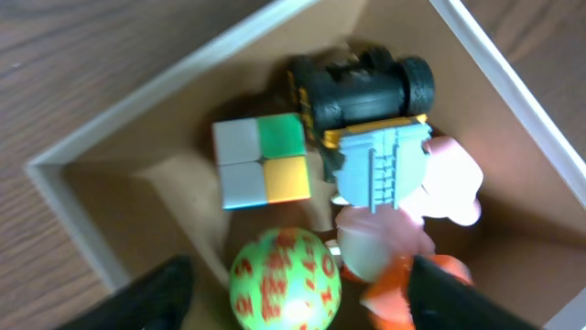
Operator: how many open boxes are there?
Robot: there's just one open box.
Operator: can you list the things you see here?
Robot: there's an open box holding a cube with coloured squares, a green ball with red patches, a black and light blue toy with wheels, something pale pink and something orange, plus dark gripper tips at the bottom edge.
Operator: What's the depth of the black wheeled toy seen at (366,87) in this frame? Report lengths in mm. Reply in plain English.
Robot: The black wheeled toy seen at (366,87) sits about 144 millimetres away.
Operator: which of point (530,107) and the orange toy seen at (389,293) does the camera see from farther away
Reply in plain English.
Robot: I'd go with the orange toy seen at (389,293).
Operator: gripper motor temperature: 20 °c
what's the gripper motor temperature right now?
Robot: the gripper motor is at 20 °c.
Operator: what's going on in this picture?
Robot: it's a close-up, slightly blurry view from above of an open box with some colourful toy-like objects in it, sitting on a dark wooden surface.
